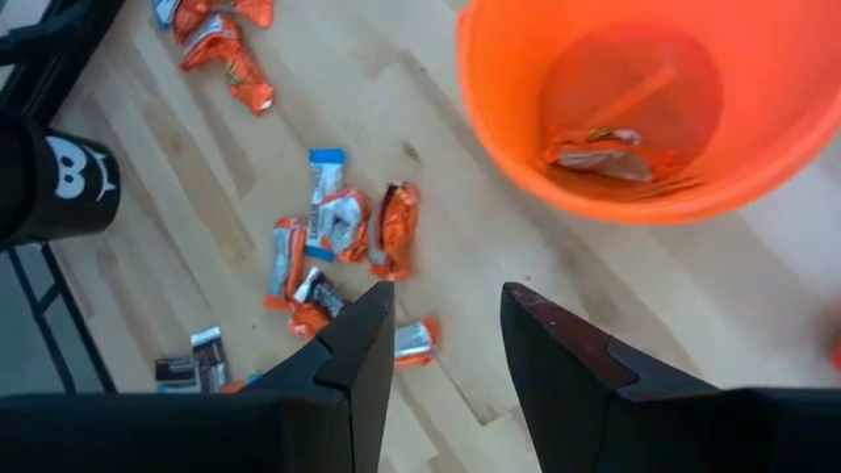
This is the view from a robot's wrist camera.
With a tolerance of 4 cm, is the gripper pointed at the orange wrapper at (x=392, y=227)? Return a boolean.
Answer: False
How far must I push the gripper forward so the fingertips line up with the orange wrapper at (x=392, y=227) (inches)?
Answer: Approximately 8.1 in
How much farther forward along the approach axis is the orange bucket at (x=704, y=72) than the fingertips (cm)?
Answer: Approximately 17.6 cm
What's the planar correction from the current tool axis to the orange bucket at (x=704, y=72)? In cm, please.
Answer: Right: 16.1 cm, then up: 5.7 cm
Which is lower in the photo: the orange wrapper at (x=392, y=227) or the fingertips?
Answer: The fingertips
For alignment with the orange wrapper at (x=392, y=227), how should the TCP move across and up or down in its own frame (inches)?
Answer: Left: 1.2 in, then down: 2.1 in
